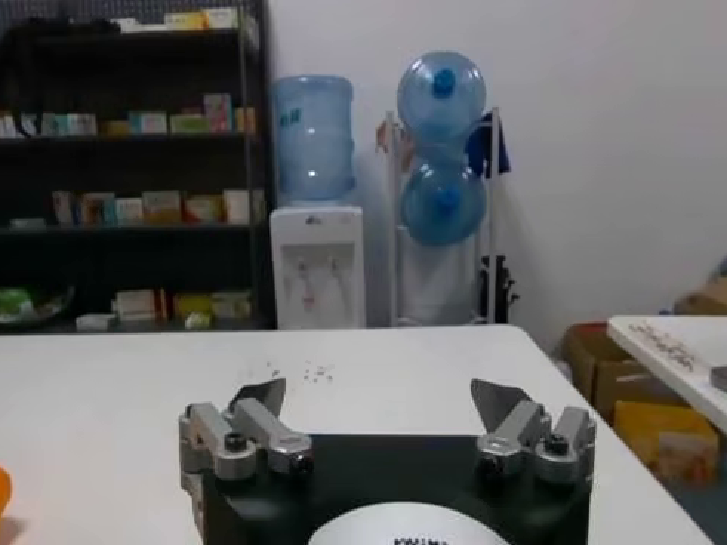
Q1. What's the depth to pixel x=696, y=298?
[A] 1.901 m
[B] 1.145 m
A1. [A]

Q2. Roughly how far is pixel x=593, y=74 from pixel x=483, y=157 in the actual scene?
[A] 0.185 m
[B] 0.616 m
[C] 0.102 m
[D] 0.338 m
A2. [B]

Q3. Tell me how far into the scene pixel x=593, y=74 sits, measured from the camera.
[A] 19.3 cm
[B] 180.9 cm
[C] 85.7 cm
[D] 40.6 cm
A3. [B]

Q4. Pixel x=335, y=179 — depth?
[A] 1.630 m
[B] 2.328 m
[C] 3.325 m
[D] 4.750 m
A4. [A]

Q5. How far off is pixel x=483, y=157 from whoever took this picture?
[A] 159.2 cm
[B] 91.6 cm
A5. [A]

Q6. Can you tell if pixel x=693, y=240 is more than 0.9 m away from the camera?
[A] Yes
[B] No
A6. [A]

